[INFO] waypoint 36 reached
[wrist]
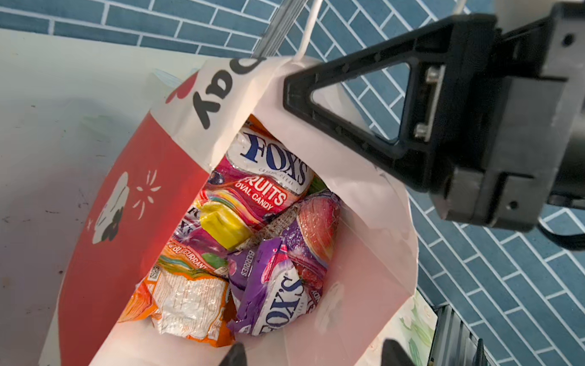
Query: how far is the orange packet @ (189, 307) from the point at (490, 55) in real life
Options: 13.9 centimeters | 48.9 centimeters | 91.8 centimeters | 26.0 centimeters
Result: 26.0 centimeters
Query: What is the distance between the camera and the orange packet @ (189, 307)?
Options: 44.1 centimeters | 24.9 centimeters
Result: 24.9 centimeters
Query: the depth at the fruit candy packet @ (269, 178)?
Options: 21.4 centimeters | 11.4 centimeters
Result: 21.4 centimeters
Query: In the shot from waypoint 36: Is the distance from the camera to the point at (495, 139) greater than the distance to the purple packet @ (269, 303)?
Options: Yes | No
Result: No
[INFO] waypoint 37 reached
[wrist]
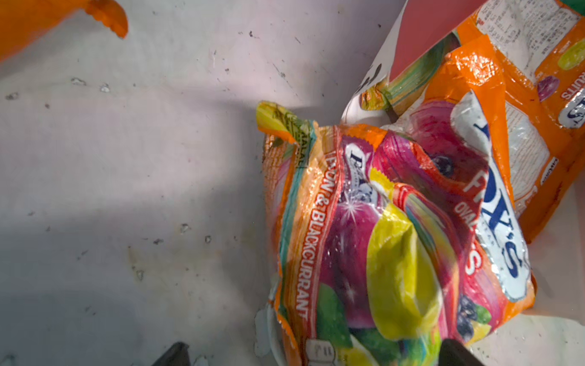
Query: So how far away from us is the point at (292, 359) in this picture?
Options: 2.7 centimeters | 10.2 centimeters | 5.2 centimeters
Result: 10.2 centimeters
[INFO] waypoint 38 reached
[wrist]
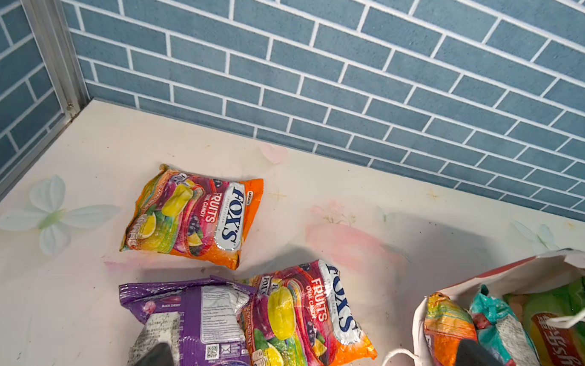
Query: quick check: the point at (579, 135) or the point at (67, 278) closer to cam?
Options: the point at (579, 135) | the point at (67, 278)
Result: the point at (67, 278)
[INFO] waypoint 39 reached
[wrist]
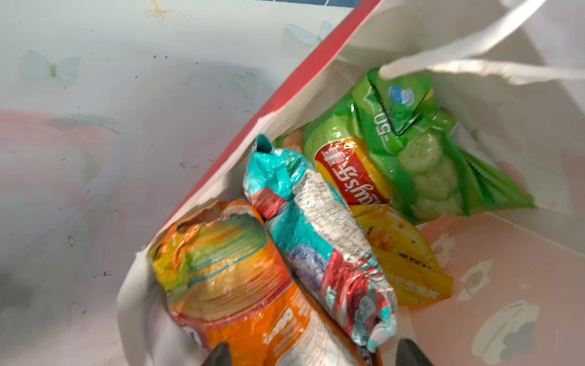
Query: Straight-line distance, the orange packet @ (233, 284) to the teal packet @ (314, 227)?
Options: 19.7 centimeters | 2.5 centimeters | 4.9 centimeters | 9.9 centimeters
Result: 4.9 centimeters
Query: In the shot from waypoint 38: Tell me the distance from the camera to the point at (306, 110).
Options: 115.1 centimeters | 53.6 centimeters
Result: 53.6 centimeters
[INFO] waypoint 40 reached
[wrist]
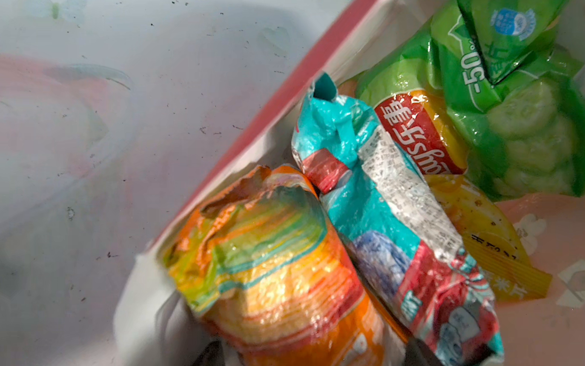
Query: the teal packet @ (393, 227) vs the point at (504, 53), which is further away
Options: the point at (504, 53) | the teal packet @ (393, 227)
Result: the point at (504, 53)
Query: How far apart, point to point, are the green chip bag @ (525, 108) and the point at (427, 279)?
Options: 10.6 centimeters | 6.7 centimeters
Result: 10.6 centimeters
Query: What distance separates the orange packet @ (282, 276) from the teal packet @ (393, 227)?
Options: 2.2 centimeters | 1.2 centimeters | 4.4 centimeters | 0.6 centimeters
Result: 4.4 centimeters
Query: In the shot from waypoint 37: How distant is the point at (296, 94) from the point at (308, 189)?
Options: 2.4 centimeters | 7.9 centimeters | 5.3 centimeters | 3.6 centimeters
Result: 7.9 centimeters
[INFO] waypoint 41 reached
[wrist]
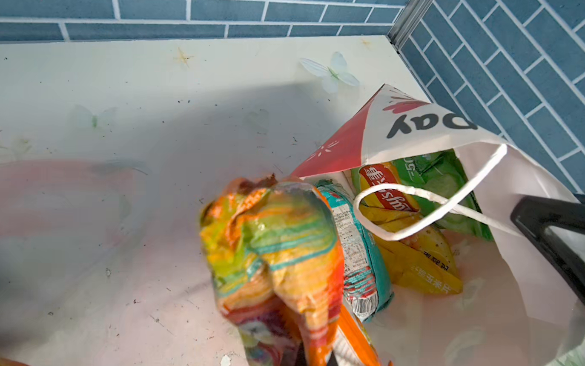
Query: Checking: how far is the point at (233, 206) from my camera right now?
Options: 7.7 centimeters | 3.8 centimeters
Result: 7.7 centimeters
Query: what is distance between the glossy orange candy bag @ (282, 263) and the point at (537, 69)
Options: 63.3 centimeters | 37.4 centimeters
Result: 63.3 centimeters
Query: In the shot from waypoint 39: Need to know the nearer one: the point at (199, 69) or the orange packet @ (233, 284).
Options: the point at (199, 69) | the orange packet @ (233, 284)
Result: the orange packet @ (233, 284)
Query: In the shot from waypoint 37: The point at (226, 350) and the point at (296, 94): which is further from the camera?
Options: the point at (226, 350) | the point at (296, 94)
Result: the point at (296, 94)
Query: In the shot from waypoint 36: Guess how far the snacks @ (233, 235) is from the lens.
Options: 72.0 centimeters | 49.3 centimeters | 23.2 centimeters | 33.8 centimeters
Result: 23.2 centimeters
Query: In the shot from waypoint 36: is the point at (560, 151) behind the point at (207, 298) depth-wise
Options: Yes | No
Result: No
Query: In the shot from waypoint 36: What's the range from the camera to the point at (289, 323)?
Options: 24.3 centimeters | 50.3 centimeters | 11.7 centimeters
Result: 24.3 centimeters
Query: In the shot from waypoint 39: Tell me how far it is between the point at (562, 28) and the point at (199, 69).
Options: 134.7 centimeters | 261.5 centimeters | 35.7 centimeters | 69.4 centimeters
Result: 35.7 centimeters
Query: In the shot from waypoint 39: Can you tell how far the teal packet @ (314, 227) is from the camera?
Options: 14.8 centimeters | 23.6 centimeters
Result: 14.8 centimeters
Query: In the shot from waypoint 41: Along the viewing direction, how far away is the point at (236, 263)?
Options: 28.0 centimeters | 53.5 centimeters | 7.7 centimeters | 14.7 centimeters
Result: 7.7 centimeters
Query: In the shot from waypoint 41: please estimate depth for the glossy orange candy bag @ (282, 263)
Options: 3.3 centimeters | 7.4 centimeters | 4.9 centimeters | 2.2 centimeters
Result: 7.4 centimeters
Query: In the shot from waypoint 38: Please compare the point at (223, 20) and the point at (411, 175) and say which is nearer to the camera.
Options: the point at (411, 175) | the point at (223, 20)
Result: the point at (223, 20)
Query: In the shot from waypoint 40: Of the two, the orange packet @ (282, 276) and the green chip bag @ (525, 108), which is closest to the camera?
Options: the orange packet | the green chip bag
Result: the orange packet
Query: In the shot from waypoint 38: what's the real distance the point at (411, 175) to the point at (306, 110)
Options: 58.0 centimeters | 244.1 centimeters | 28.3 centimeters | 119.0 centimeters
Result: 28.3 centimeters
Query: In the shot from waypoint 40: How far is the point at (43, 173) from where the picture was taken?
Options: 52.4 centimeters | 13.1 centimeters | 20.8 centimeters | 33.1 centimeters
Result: 20.8 centimeters
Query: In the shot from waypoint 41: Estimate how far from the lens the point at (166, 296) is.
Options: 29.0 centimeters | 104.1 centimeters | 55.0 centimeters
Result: 29.0 centimeters
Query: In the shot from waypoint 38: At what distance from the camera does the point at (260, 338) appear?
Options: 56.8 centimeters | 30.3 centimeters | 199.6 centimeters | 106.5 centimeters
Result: 30.3 centimeters
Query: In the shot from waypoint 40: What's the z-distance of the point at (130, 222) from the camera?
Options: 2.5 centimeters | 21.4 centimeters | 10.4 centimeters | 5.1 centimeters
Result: 21.4 centimeters
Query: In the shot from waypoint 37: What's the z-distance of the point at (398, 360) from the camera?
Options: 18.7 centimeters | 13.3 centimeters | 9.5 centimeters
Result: 9.5 centimeters
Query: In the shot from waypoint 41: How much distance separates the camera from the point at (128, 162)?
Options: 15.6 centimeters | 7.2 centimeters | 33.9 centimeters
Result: 33.9 centimeters
